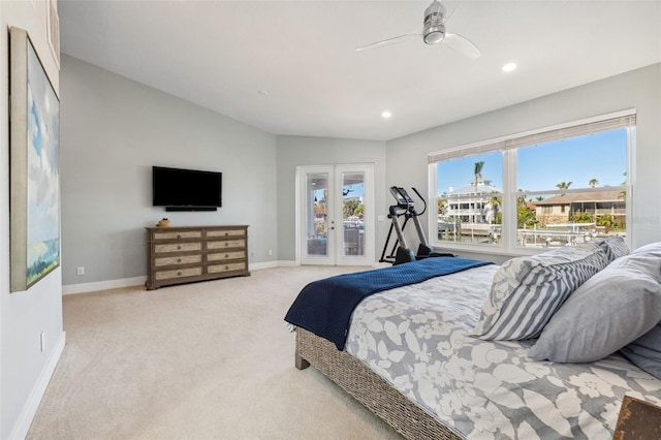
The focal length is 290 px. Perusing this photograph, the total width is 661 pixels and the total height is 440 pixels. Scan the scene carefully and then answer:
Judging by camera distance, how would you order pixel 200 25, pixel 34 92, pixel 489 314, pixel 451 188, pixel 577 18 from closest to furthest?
pixel 489 314 → pixel 34 92 → pixel 577 18 → pixel 200 25 → pixel 451 188

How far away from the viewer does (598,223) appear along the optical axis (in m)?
3.44

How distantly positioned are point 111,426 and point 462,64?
4021 mm

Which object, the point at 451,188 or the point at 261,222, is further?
the point at 261,222

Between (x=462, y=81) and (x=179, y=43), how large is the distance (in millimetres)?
3231

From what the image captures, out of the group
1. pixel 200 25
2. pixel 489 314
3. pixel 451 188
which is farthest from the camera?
pixel 451 188

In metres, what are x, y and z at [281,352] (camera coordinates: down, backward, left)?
(1.02, -2.23, 0.38)

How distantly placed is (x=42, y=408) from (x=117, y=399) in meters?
0.35

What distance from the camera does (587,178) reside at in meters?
3.51

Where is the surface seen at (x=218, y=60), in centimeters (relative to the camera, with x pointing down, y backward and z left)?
(-188, -340, 132)

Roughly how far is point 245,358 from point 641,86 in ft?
15.3

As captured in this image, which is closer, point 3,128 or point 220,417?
point 3,128

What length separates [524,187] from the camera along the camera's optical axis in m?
4.03

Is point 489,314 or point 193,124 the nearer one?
point 489,314

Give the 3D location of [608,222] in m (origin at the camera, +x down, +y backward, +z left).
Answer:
(0.03, -3.36, -3.23)

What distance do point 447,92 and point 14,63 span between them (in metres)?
3.88

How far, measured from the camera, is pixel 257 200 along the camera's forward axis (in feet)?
19.0

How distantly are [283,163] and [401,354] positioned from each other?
17.1 feet

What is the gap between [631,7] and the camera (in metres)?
2.20

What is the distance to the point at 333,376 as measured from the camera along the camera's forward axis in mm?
1723

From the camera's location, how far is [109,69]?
4.09 metres

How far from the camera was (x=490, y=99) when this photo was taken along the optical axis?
3.85 meters

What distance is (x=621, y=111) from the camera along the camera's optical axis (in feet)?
10.3
